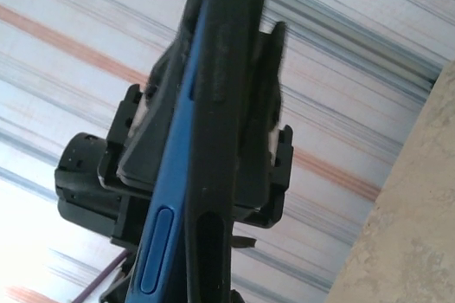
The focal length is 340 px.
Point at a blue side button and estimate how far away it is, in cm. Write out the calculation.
Pixel: (163, 224)
Edges: (146, 294), (167, 209)
Size in the image = sqrt((167 - 146)**2 + (294 - 209)**2) = 88 px
True size ~ 2.1 cm
Distance = focal length * true size / size in the image = 340 * 2.1 / 88 = 8.1 cm
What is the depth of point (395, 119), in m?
0.71
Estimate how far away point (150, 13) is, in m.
0.69
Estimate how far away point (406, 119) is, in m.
0.71
